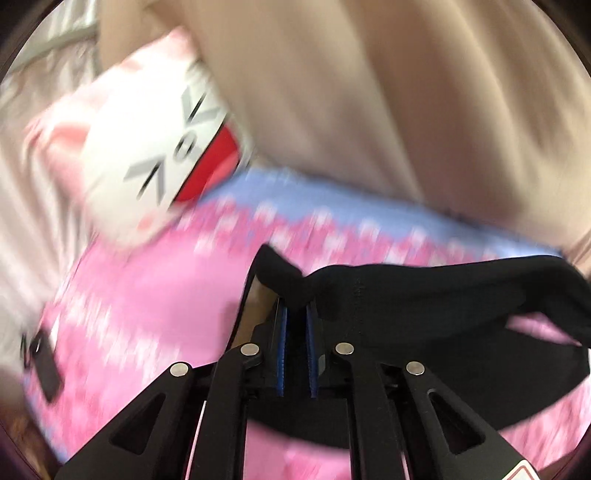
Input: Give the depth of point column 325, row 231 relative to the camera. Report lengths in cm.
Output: Close to 39.8 cm.
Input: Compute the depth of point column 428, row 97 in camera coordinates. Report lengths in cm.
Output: It's roughly 23.0 cm from the lens.
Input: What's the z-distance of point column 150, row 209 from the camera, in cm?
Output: About 32.3 cm.
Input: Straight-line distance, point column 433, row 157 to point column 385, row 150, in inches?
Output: ~3.5 in
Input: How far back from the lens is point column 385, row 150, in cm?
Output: Around 34.8 cm.
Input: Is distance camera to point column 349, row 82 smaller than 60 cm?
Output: Yes
